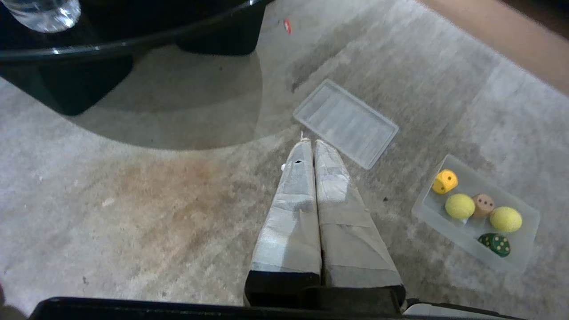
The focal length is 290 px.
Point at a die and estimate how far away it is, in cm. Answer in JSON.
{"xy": [445, 183], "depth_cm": 74.3}
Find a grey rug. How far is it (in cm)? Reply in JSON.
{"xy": [139, 180], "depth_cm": 70.6}
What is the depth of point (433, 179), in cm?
74.4
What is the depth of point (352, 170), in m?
0.781
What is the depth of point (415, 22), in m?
1.082
